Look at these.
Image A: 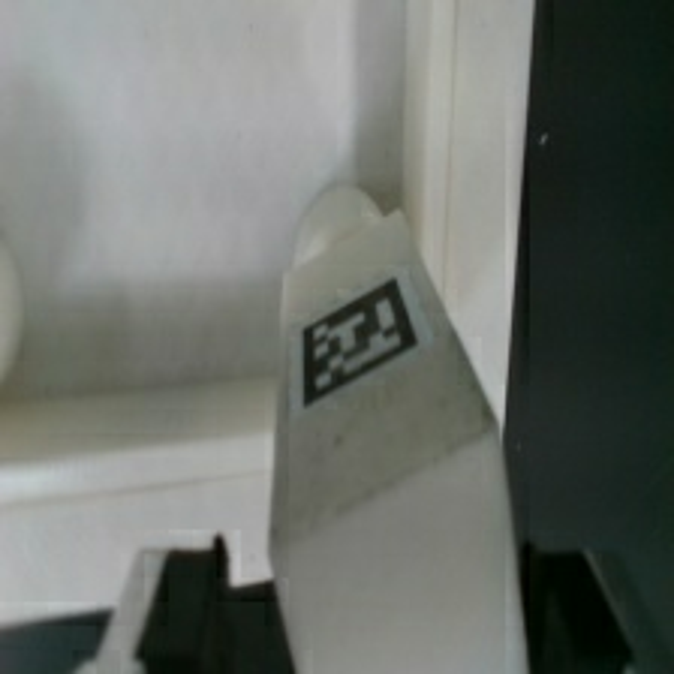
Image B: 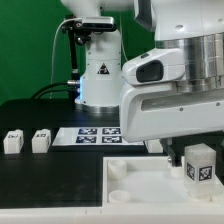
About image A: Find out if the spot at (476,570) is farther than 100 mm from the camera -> No.
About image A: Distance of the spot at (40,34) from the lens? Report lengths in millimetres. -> Approximately 135 mm.
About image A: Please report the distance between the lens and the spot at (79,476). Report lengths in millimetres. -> Approximately 134 mm.
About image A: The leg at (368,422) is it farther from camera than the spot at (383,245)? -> No.
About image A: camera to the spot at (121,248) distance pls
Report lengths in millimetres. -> Approximately 148 mm.
